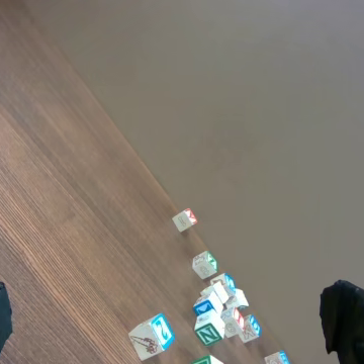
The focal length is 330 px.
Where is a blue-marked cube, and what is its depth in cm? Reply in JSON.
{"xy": [151, 334], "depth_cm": 32.3}
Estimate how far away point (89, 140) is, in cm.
50.6
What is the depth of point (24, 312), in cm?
25.4
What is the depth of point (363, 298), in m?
0.081
